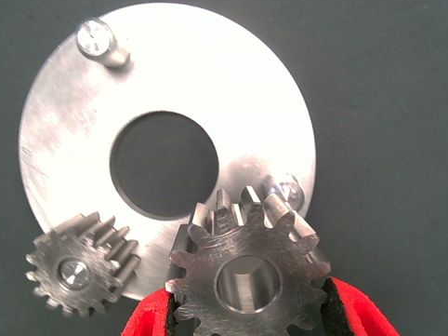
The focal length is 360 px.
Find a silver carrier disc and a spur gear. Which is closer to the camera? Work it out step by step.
Silver carrier disc: pixel (195, 66), depth ≈ 15.0 cm
Spur gear: pixel (256, 269), depth ≈ 10.1 cm
Compare the depths: 10.1 < 15.0
Closer: spur gear
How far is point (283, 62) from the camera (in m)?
0.154
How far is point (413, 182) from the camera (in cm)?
16.3
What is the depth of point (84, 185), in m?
0.165
